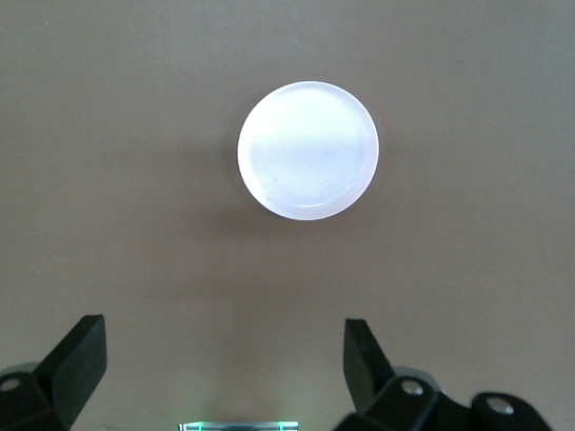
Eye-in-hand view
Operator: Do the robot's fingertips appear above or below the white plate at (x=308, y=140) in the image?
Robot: Below
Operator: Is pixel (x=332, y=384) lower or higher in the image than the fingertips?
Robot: Lower
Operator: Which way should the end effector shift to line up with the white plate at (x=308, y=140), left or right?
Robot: Right
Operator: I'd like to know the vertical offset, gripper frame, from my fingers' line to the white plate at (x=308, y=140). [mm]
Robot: 67 millimeters up
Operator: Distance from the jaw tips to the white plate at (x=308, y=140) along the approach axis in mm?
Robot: Approx. 391 millimeters
